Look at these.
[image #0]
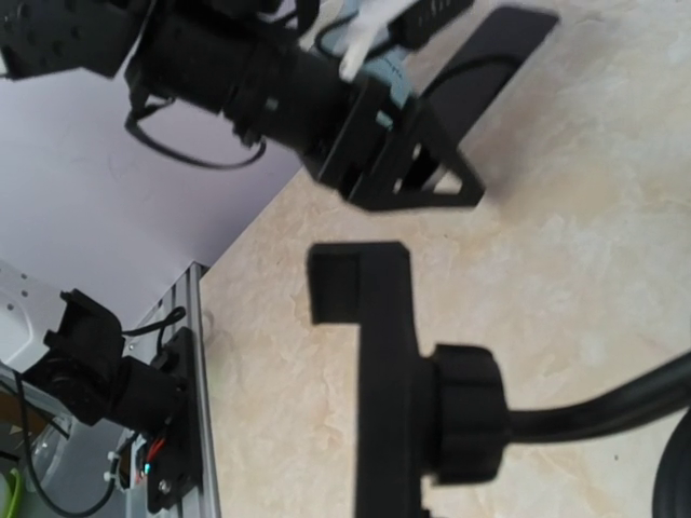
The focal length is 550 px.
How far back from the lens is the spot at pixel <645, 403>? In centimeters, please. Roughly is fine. roughly 10 centimetres
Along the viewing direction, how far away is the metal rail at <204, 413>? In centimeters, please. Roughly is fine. roughly 47 centimetres
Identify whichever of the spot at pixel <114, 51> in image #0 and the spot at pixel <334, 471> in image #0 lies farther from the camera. the spot at pixel <334, 471> in image #0
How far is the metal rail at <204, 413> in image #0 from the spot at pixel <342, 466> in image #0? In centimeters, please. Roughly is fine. roughly 19 centimetres
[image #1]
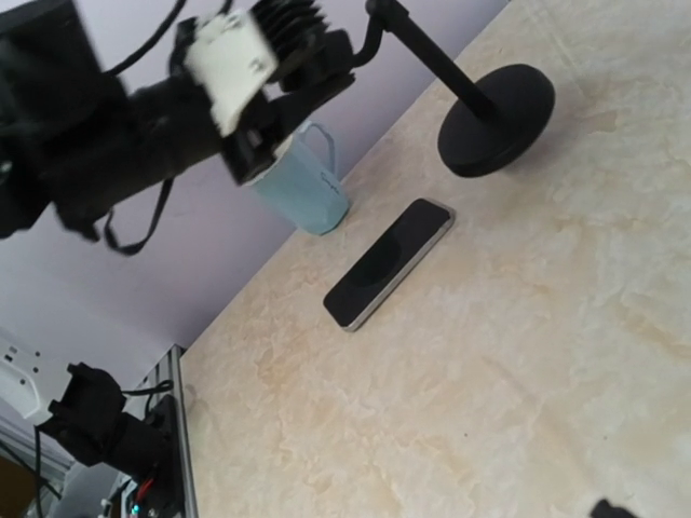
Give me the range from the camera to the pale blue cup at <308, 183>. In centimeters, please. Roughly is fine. roughly 61 centimetres
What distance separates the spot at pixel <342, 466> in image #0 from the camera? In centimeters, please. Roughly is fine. roughly 32 centimetres
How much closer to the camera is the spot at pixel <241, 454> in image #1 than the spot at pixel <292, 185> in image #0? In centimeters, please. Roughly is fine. 9 centimetres
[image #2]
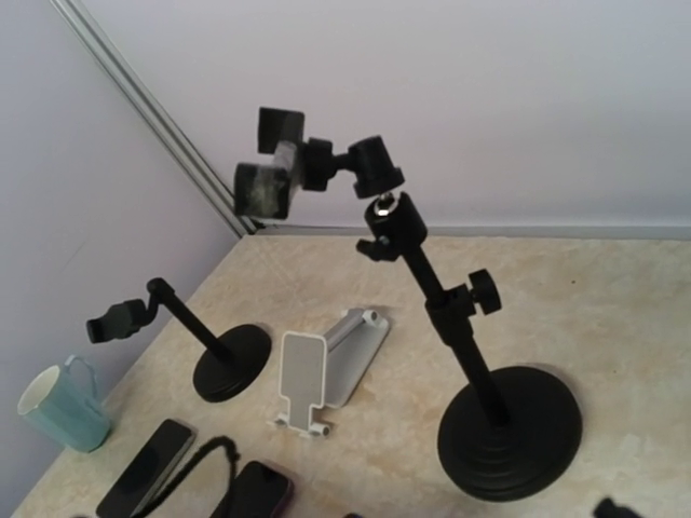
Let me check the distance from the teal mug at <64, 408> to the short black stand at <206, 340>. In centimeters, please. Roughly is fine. roughly 22 centimetres
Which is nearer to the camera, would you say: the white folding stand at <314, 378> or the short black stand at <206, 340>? the white folding stand
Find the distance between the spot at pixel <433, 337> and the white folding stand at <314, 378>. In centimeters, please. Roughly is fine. roughly 12 centimetres
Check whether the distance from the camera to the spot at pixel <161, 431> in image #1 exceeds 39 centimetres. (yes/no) yes
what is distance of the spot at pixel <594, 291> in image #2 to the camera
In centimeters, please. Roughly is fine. roughly 46 centimetres
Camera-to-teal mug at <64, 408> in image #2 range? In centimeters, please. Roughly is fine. roughly 65 centimetres
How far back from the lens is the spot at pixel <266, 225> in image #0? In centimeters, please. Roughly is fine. roughly 58 centimetres
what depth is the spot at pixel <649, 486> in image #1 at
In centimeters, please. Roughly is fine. roughly 24 centimetres
